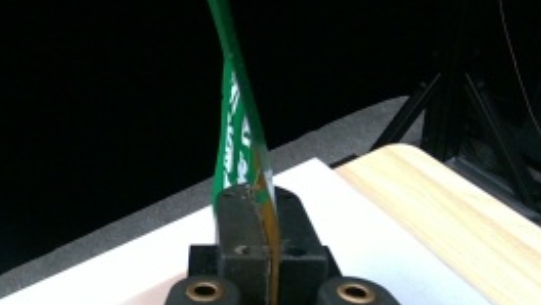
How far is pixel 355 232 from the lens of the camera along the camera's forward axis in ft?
1.211

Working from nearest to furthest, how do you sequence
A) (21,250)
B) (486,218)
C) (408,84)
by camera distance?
(486,218)
(21,250)
(408,84)

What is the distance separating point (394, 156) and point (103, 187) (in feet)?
2.389

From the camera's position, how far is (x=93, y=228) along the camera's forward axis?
1.032 m

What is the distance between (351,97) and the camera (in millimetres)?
1338

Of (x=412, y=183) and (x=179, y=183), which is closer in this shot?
(x=412, y=183)

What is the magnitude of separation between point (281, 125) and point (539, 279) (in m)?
0.942

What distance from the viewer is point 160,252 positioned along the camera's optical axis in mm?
367

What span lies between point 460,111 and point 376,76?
0.254 m

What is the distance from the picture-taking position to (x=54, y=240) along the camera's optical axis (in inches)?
38.94

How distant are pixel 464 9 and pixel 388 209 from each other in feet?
2.901

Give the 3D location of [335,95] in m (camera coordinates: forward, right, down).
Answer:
(1.298, 0.175, -0.158)

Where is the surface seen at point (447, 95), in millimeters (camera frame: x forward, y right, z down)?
(1292, 471, -152)

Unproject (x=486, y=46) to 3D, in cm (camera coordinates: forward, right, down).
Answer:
(123.7, 54.1, -26.7)

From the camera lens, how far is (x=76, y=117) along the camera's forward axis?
2.867 ft

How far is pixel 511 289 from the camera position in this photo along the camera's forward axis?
0.342 metres

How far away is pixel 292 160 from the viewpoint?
1.354 metres

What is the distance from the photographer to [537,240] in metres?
0.375

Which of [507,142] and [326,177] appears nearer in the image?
[326,177]

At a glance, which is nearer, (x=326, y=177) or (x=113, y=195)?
(x=326, y=177)

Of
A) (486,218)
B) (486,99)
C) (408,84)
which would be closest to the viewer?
(486,218)

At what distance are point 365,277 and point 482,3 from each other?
1.020 meters

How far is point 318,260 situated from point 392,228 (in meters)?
0.308
